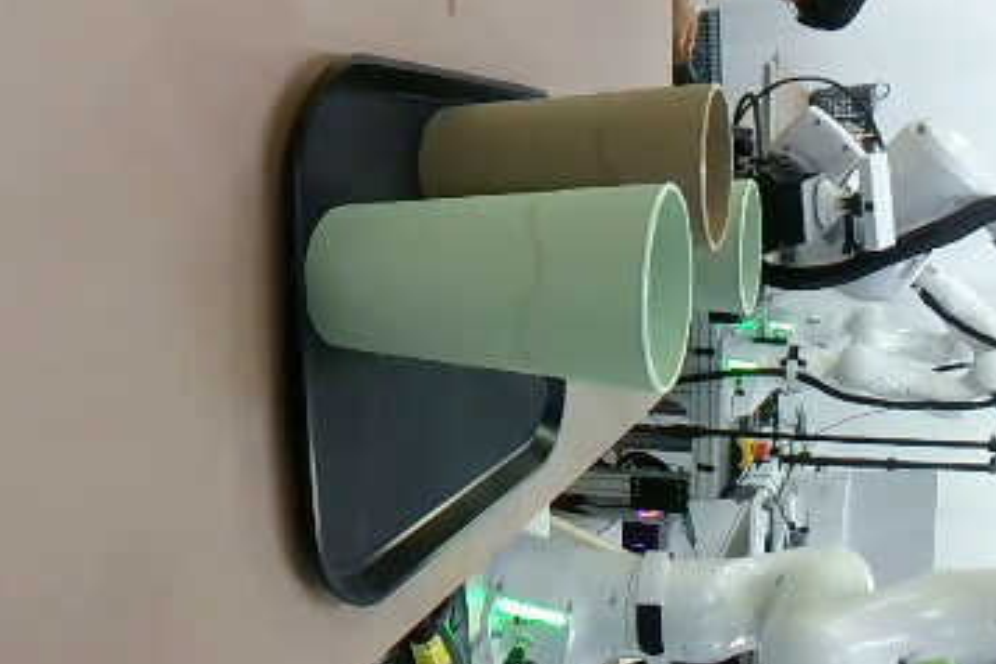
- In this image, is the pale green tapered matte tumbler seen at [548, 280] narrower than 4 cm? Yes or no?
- No
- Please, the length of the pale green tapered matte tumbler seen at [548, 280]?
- Maybe 16.2 cm.
